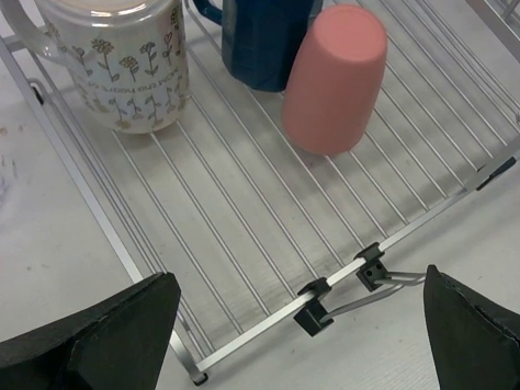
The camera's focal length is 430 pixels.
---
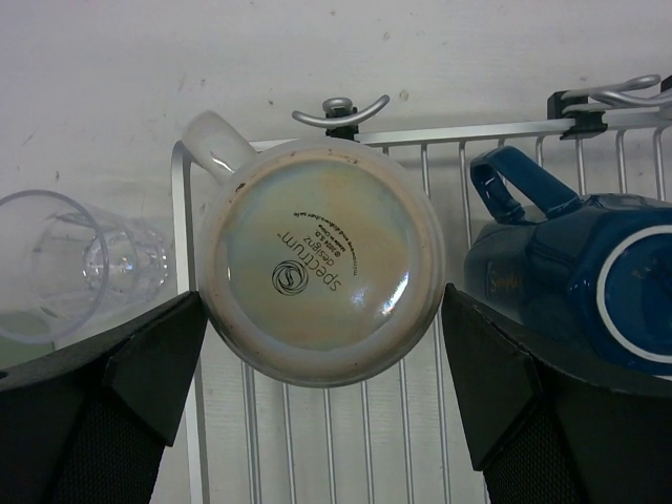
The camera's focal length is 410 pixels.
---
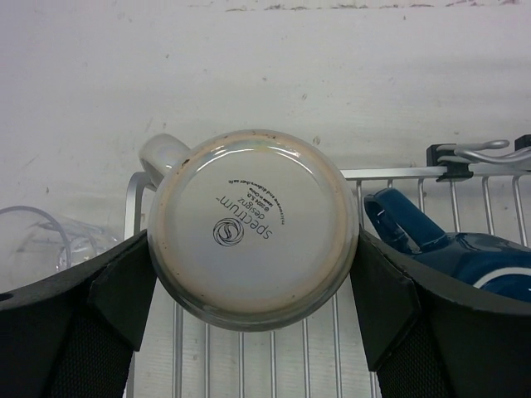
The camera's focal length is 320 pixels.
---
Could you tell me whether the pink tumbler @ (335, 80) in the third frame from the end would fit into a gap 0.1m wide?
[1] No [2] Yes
2
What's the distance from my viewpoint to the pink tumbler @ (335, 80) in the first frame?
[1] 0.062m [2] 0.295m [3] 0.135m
2
